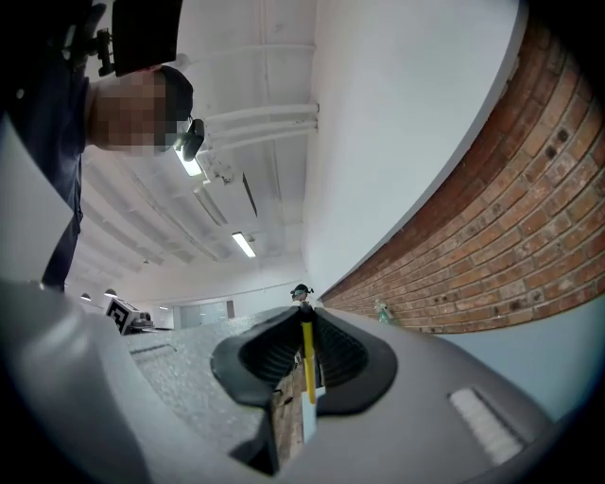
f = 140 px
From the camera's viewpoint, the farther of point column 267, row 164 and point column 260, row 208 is point column 260, row 208.
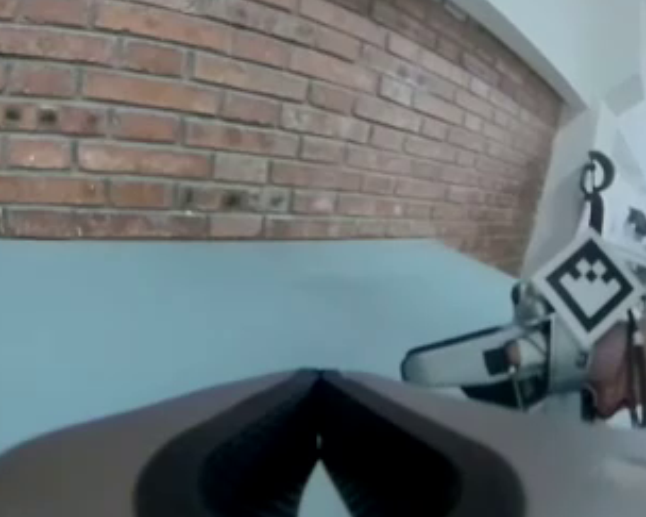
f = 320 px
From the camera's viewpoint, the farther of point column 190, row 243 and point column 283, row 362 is point column 190, row 243.
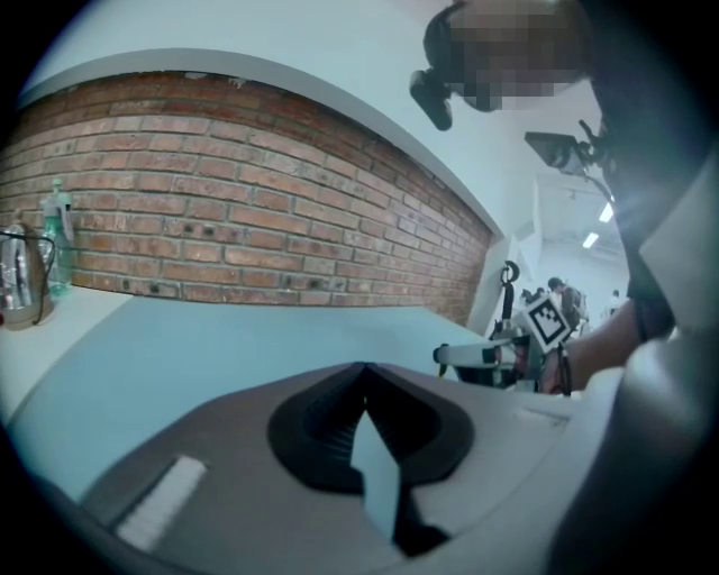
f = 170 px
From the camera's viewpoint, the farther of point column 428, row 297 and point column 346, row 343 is point column 428, row 297.
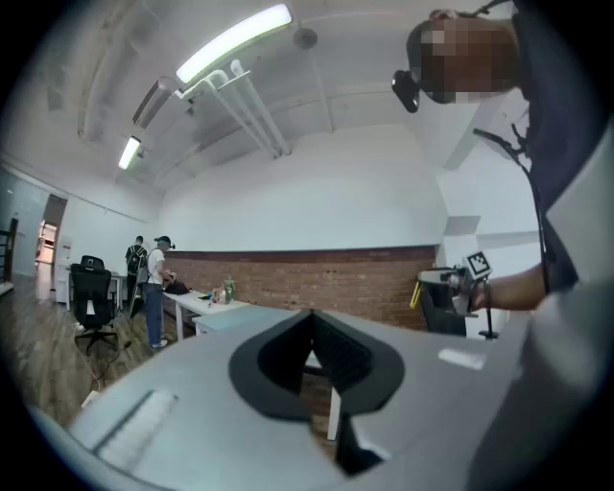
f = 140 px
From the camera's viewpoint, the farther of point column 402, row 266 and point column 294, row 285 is point column 294, row 285.
